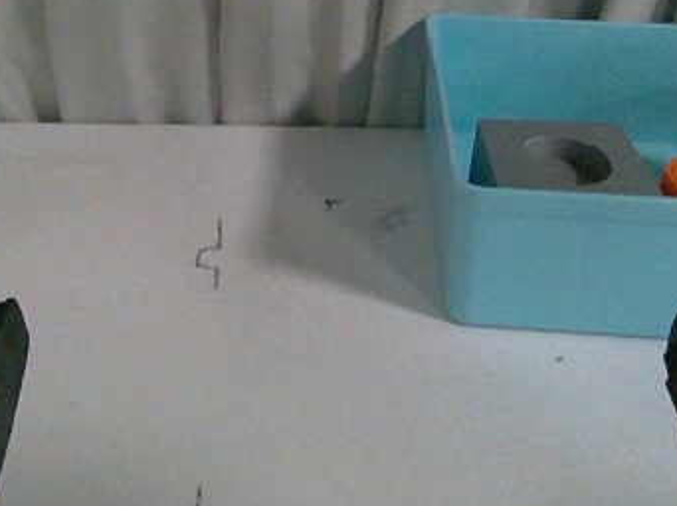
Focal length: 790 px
lateral delta fingertips to the box at <618, 261>
In centimeters, please.
Answer:
right 18.2 cm
how far till the fingertips are even with the box at <618, 261>
In centimeters, please.
Answer:
25.2 cm
